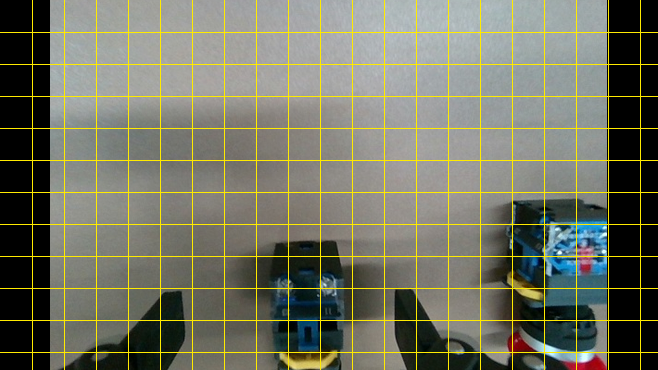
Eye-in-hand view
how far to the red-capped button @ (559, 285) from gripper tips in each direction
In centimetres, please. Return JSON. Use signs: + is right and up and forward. {"right_cm": 11.1, "up_cm": 1.3, "forward_cm": -1.9}
